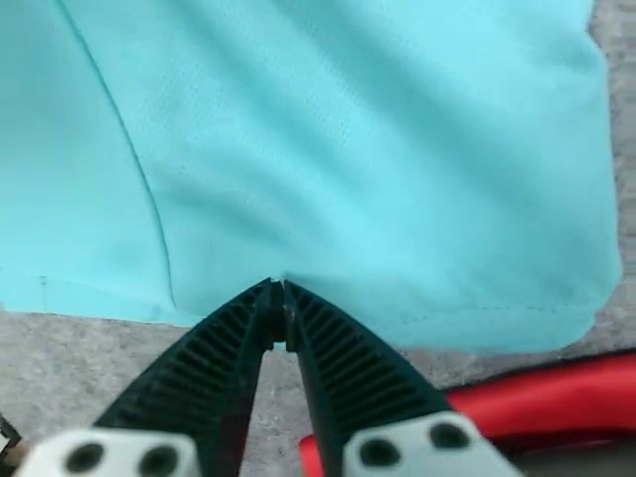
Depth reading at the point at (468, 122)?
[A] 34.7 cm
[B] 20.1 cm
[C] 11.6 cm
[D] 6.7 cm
[C]
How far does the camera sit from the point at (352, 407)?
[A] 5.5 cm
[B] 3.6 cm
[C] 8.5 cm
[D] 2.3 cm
[C]
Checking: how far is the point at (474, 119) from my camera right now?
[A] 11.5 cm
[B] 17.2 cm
[A]
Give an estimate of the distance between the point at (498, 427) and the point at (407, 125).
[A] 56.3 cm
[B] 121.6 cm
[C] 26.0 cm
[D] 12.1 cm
[D]
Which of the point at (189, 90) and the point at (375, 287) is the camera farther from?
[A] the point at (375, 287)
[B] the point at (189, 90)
[A]
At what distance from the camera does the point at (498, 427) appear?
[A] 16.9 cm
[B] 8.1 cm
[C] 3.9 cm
[A]
